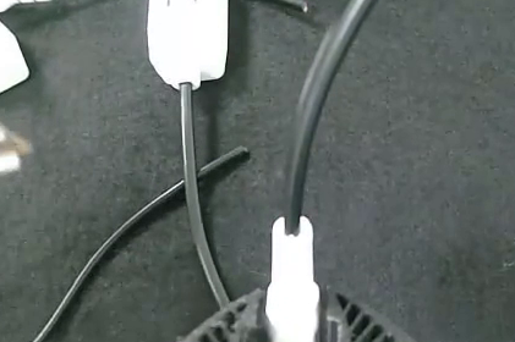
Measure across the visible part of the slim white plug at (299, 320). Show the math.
Real size ≈ 1.2 cm
Edge pixels: (266, 320), (321, 320)
Size in the image = 321 - 266 = 55 px
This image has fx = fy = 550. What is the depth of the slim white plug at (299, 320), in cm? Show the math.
Distance = focal length × real size / size in the image = 550 × 1.2 / 55 = 12.0 cm
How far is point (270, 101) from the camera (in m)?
0.230
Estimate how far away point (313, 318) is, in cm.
12.5
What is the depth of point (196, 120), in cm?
23.3
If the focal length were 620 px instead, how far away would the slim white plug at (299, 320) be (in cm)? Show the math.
Distance = focal length × real size / size in the image = 620 × 1.2 / 55 = 13.5 cm
